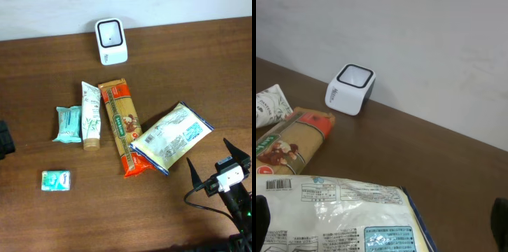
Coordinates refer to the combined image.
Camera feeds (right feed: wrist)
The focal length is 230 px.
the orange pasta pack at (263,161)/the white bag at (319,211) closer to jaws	white bag
